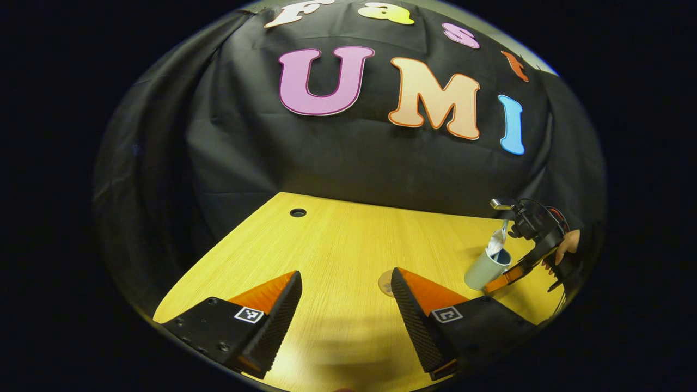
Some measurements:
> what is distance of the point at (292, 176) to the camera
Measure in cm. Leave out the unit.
58.1
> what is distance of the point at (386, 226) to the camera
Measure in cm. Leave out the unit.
50.8
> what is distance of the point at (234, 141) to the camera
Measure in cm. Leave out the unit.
47.9
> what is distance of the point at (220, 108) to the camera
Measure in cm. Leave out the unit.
40.5
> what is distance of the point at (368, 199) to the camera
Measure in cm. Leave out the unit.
61.6
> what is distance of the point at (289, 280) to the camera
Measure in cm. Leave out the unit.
11.8
